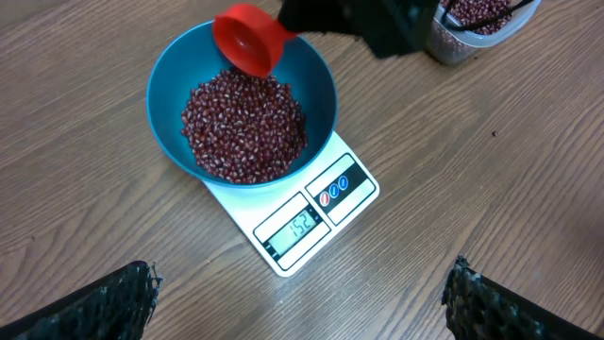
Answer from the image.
Is the blue bowl at pixel column 192, row 61 left or right of the gripper, and by how much?
1: 0.110 metres right 2: 0.110 metres left

2

distance from fingertips to the white scale at pixel column 290, row 215?
1: 0.559 metres 2: 0.233 metres 3: 0.361 metres 4: 0.864 metres

2

left/right + up/down from the gripper's centerline to the red scoop at pixel column 250, row 34
1: 0.046 metres left, 0.062 metres down 2: 0.046 metres right, 0.062 metres up 3: 0.046 metres right, 0.062 metres down 4: 0.046 metres left, 0.062 metres up

4

How far should the fingers shift up or down, in the wrist frame, to be in line with the blue bowl at pixel column 192, row 61?
1: 0.036 metres down 2: 0.036 metres up

2

How far forward until the jaws are level with the blue bowl at pixel column 192, row 61?
1: 0.249 metres 2: 0.928 metres 3: 0.386 metres 4: 0.599 metres

1

